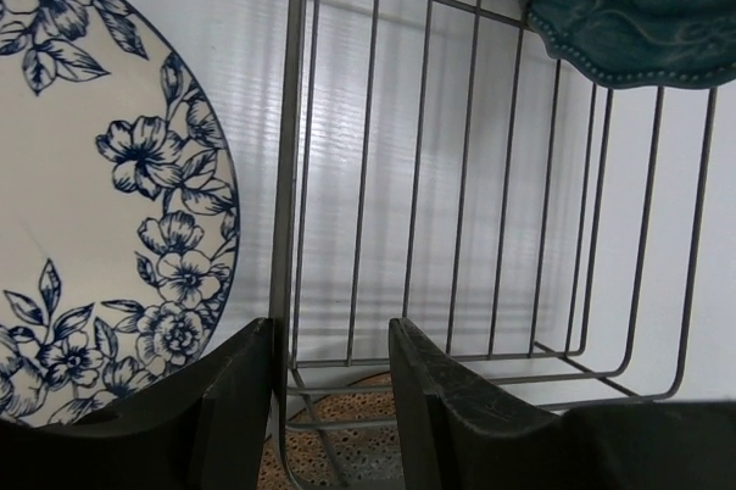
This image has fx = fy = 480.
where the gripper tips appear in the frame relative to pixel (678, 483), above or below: above
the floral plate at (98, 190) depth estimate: 20.5 cm
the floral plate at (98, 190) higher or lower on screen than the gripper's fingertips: higher
